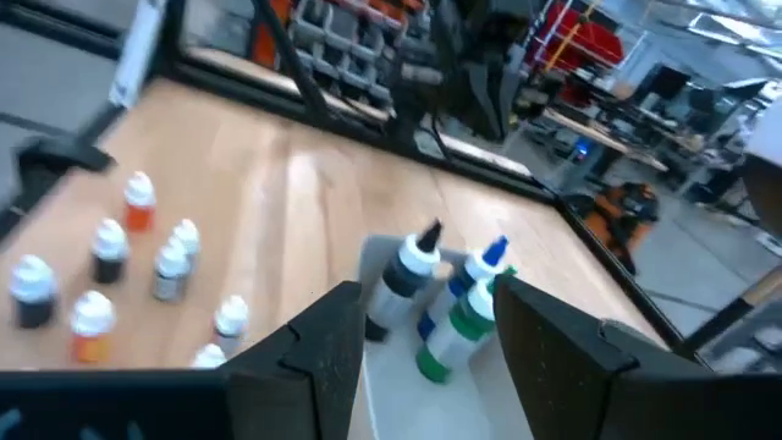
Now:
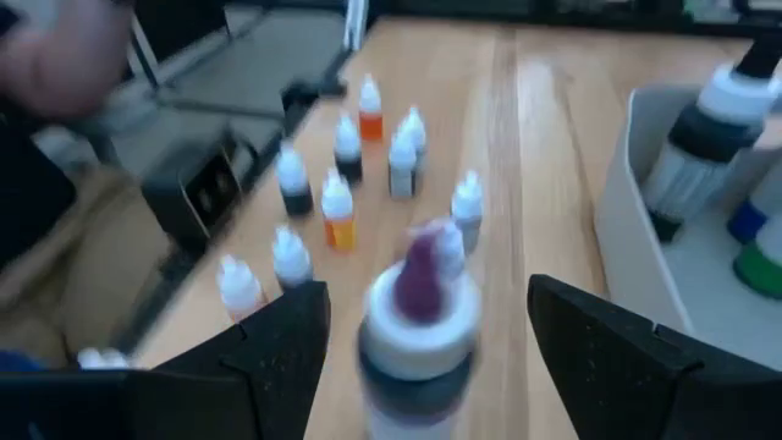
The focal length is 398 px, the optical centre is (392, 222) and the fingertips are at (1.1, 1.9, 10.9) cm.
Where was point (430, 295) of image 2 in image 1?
out of view
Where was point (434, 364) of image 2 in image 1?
out of view
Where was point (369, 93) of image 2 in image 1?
[140, 184]
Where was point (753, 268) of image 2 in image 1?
[425, 361]
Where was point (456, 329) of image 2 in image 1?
out of view
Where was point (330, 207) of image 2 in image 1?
[84, 324]
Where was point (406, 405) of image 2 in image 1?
out of view
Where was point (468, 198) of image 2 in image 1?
[234, 318]
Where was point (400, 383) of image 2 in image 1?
out of view
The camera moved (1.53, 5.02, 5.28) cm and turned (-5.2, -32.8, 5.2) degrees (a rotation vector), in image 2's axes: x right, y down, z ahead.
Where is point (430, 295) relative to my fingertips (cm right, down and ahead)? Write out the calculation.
Same point in image 1: out of view, so can't triangulate
Depth ≈ 8.5 cm
Right of the camera = (x - centre x) * depth / focal length = (430 - 392) * 8.5 / 398 = 0.8 cm
Down from the camera = (y - centre y) * depth / focal length = (295 - 222) * 8.5 / 398 = 1.6 cm
Offset = (right, down, depth) - fingertips = (0.8, 1.6, 8.5) - (1.1, 1.9, 10.9) = (-0.3, -0.3, -2.4) cm
Would closing now pinch that exact spot? maybe
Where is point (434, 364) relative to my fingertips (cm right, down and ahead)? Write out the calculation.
Same point in image 1: out of view, so can't triangulate
Depth ≈ 9.2 cm
Right of the camera = (x - centre x) * depth / focal length = (434 - 392) * 9.2 / 398 = 1.0 cm
Down from the camera = (y - centre y) * depth / focal length = (364 - 222) * 9.2 / 398 = 3.3 cm
Offset = (right, down, depth) - fingertips = (1.0, 3.3, 9.2) - (1.1, 1.9, 10.9) = (-0.1, 1.4, -1.7) cm
Would closing now pinch that exact spot? yes
